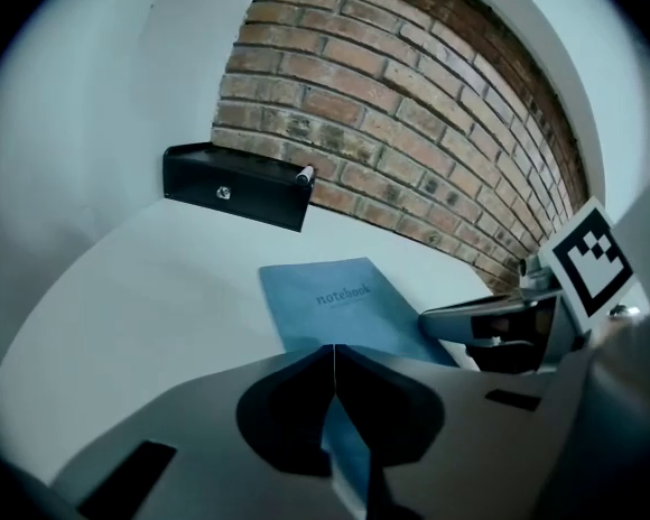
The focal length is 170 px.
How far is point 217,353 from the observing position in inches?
3.94

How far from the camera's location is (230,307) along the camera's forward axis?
13.1 cm

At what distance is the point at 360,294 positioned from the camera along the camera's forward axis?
19.0 centimetres

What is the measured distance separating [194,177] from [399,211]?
419 mm

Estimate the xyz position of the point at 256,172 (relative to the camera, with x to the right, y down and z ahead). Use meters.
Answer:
(-0.096, -0.123, 0.214)

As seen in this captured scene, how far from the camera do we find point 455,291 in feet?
0.94

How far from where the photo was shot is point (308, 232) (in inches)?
10.65

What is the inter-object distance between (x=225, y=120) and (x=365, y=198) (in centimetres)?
34.7

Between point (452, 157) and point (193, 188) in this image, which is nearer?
point (193, 188)

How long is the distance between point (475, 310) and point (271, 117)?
424mm

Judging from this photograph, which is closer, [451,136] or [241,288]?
[241,288]

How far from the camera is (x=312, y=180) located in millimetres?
229

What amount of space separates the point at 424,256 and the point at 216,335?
1.368 feet

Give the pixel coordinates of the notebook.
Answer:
[340, 304]

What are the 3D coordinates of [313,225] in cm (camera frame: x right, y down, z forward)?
(-2.1, -6.0, 29.5)

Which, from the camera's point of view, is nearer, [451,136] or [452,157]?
[451,136]

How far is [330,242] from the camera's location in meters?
0.27

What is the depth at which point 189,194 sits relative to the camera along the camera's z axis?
0.699 ft
